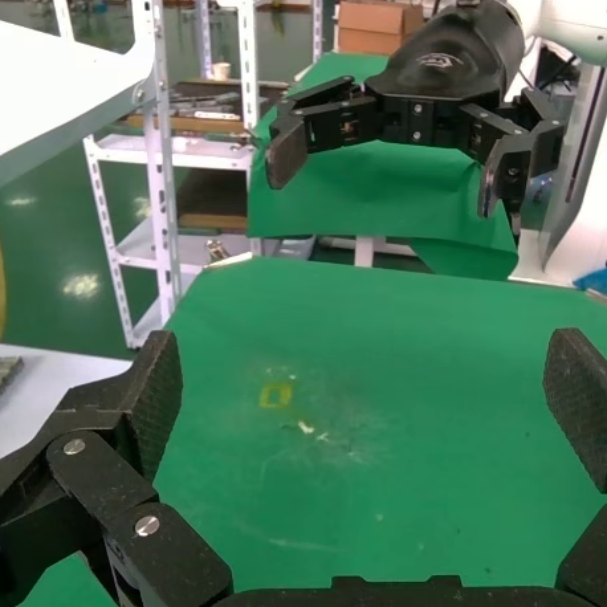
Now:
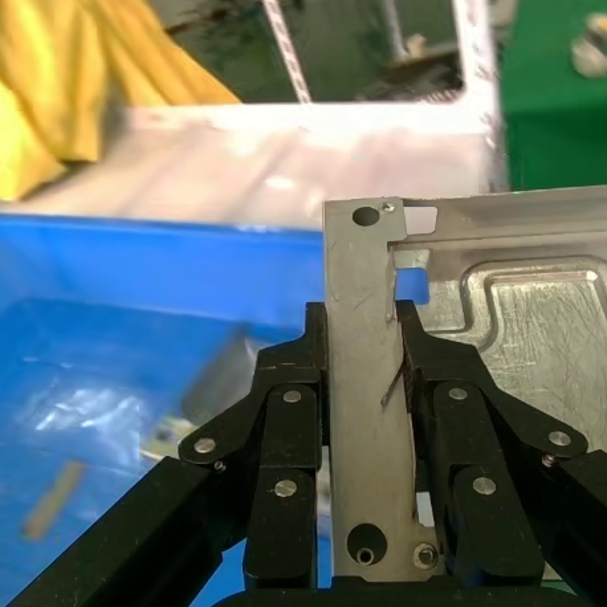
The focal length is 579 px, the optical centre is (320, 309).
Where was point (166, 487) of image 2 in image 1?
on the gripper
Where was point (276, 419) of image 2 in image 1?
on the gripper
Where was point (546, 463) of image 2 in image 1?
on the gripper
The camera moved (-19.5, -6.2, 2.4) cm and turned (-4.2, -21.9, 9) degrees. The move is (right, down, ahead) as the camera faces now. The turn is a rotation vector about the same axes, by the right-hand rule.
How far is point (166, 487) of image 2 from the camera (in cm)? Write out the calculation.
Match in image 1: it moves with the camera, so can't triangulate
Estimated depth ≈ 9.8 cm
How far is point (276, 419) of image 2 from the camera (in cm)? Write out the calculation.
Match in image 1: it moves with the camera, so can't triangulate
Estimated depth ≈ 11.5 cm
